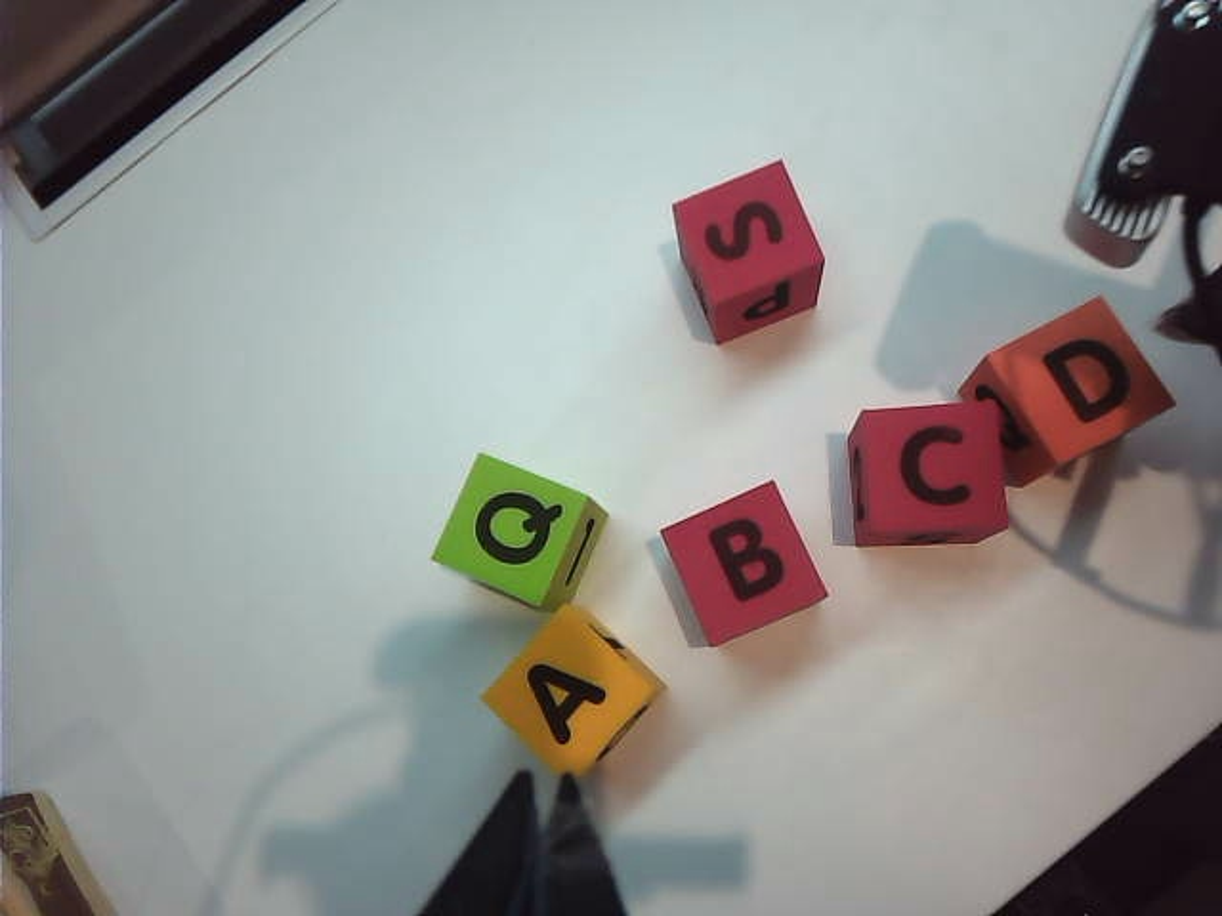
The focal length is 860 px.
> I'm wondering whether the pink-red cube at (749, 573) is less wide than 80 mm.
Yep
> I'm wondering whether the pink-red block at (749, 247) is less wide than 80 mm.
Yep
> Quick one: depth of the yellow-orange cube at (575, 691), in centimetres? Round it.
About 34 cm.
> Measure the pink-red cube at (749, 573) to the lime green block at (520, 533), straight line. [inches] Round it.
That's roughly 4 in.
